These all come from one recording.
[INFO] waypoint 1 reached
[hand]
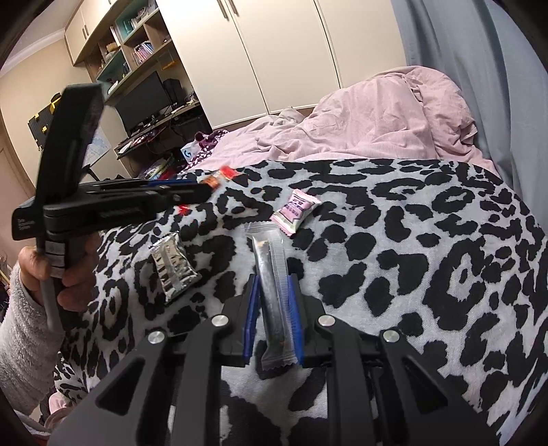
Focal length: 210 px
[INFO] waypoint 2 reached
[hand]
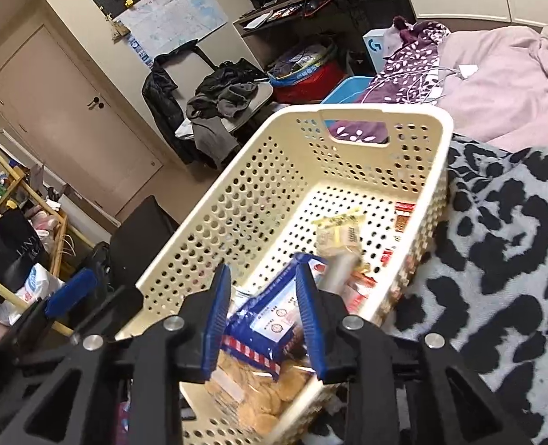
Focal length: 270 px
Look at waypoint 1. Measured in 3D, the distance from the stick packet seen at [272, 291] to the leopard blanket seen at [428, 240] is 12.5 cm.
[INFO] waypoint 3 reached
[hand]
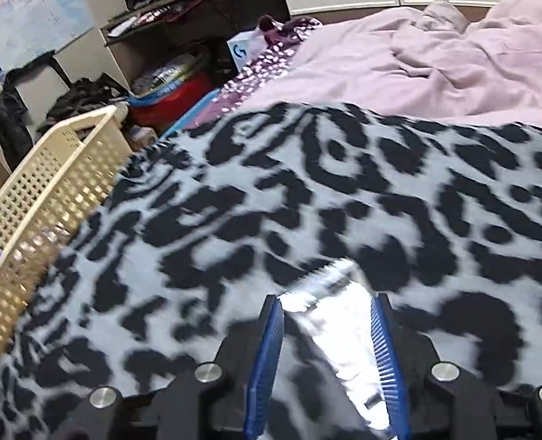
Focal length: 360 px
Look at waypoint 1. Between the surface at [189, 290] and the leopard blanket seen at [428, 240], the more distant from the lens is the surface at [189, 290].
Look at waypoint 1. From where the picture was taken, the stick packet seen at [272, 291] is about 11.2 cm away.
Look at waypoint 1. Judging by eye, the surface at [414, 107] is 47.3 cm from the camera.
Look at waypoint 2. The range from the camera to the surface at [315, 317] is 8.6 cm.
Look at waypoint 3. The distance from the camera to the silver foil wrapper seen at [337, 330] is 14.7 cm.
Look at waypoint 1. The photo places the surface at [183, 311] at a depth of 15.6 cm.
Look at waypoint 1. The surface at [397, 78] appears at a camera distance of 57.8 cm.
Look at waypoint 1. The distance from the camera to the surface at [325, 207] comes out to 19.0 cm.
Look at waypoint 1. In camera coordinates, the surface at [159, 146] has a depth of 219.9 cm.
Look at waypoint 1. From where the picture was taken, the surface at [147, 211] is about 12.0 cm away.
